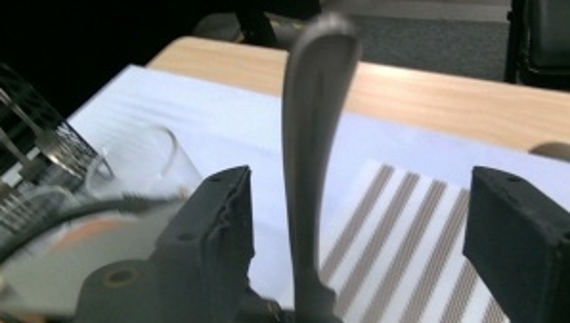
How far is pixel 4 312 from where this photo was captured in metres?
0.118

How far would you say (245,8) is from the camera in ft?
5.352

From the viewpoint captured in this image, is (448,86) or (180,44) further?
(180,44)

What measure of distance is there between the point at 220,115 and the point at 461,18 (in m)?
1.334

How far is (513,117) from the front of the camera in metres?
0.355

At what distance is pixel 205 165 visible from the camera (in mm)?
418

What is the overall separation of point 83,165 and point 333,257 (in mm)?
281

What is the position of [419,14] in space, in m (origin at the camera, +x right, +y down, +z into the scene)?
(0.524, -0.571, 1.576)

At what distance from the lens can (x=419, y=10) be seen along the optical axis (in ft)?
5.233

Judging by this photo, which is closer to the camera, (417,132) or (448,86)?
(417,132)

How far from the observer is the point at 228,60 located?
0.573 metres

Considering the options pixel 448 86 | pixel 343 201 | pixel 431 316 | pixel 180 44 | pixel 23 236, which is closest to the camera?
pixel 23 236

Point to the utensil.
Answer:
(310,161)

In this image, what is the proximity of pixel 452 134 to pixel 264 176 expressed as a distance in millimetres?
174

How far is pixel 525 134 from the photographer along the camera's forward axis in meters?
0.339

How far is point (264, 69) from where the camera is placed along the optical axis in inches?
20.86

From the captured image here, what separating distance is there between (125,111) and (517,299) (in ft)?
1.709

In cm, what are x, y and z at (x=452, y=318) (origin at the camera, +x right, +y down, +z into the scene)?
(10.5, 9.8, 24.8)
